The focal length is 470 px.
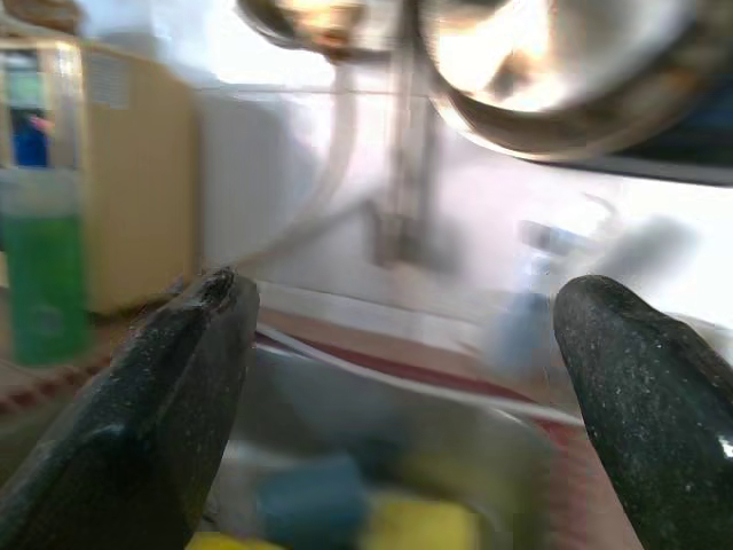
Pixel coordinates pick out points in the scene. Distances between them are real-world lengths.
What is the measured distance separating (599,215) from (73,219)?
42.3cm

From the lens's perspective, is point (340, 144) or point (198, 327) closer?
point (198, 327)

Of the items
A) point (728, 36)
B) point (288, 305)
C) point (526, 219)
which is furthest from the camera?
point (288, 305)

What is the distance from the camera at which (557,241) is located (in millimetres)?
376

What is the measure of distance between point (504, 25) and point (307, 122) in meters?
0.235

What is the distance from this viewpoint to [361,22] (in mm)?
447

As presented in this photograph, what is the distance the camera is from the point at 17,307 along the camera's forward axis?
14.43 inches

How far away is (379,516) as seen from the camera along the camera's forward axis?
42.1 cm

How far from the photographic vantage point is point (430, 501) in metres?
0.443

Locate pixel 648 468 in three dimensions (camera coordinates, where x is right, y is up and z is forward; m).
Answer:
(0.042, -0.029, 0.068)

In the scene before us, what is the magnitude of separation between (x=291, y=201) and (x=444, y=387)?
0.275 m

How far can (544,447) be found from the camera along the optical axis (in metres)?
0.371

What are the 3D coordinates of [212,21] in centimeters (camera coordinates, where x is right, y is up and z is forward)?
(-18.0, 29.1, 54.4)

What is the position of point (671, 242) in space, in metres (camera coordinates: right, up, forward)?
(0.279, 0.024, 0.417)

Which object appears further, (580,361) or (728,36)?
(728,36)

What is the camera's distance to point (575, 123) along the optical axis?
0.373 meters

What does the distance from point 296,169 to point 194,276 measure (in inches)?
8.01

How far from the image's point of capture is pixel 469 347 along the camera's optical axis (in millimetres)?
498

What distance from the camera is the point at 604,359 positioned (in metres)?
0.080

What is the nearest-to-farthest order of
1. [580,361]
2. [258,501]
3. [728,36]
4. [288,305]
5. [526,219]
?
[580,361]
[728,36]
[258,501]
[526,219]
[288,305]

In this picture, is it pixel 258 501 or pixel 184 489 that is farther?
pixel 258 501

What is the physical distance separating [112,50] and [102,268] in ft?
0.672

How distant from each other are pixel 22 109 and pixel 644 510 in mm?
542
